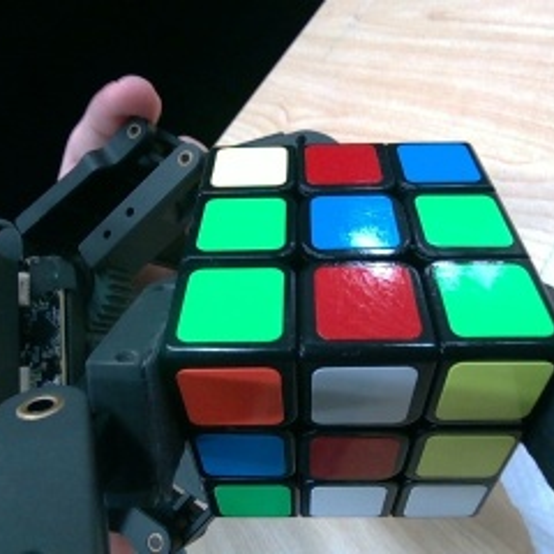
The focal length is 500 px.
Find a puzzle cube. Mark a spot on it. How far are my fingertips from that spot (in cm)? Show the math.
Where the fingertips would meet: pixel (342, 306), depth: about 11.2 cm
Puzzle cube: pixel (358, 312), depth: about 7.2 cm
Ahead = object depth - fingertip depth = 7.2 - 11.2 = -4.0 cm
Right of the fingertips: about -0.1 cm
Down from the fingertips: about -0.1 cm
Distance = sqrt(ahead^2 + right^2 + down^2) = sqrt((-4.0)^2 + (-0.1)^2 + (-0.1)^2) = 4.0 cm
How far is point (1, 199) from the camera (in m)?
0.880
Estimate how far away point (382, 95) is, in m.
0.342
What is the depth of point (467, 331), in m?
0.070
